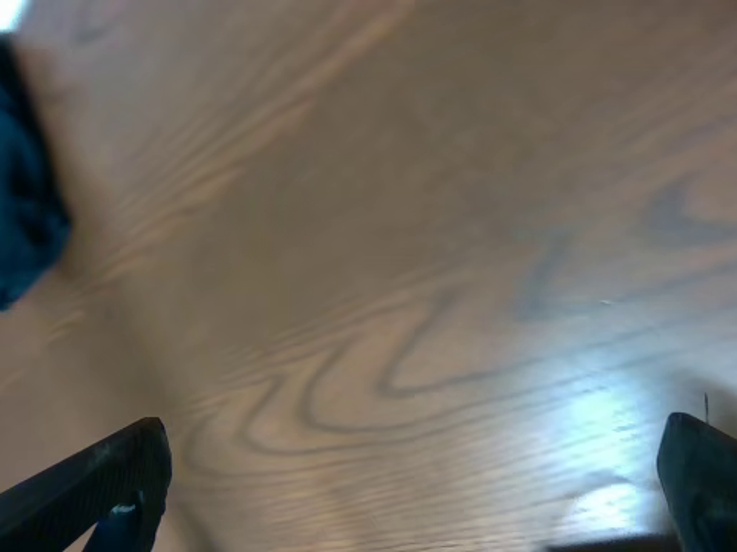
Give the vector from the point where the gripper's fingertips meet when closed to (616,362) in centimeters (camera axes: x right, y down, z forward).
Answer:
(14.4, 1.9, 19.7)

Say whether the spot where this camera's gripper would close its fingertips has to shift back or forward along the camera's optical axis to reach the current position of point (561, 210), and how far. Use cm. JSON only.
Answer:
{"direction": "forward", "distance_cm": 20.3}

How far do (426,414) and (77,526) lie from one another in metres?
0.324

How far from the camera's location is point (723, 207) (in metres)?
0.247

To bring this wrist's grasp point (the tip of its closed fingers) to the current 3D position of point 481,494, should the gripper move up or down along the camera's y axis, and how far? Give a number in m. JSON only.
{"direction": "down", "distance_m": 0.127}

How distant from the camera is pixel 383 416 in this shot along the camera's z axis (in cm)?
40.4

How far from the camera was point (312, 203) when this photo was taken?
0.411 metres

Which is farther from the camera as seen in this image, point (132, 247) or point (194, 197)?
point (132, 247)

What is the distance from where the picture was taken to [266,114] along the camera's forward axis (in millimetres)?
424

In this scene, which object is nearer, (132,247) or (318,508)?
(318,508)

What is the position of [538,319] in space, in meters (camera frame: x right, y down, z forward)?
(0.111, 0.029, 0.317)

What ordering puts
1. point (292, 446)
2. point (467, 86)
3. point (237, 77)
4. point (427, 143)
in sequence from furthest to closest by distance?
point (292, 446) > point (237, 77) > point (427, 143) > point (467, 86)

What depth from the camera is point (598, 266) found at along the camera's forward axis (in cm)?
29.0

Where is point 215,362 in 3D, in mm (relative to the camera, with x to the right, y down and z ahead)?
(-153, 88, 519)

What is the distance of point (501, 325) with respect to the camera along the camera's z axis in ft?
1.089

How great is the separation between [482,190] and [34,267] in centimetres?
62.0

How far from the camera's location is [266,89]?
420mm

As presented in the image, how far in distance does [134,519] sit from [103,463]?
16 mm

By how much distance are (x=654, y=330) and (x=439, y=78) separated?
209mm

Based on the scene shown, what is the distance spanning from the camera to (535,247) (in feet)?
1.017

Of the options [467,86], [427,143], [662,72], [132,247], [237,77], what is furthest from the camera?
[132,247]

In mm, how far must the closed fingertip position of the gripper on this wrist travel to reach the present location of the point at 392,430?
319

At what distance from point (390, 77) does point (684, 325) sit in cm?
24.9

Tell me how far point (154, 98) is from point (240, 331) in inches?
9.69

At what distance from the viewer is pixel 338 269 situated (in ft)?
1.331

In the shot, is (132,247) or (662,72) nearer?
(662,72)

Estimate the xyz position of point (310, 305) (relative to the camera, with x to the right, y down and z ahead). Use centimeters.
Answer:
(-4.8, 2.5, 43.0)
